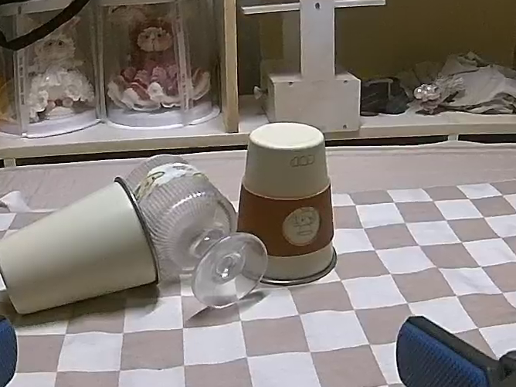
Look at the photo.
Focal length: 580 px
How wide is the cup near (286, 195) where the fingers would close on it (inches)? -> 2.7 inches.
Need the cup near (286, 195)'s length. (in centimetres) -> 12.1 centimetres.
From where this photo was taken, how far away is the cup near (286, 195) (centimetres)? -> 41.2 centimetres.
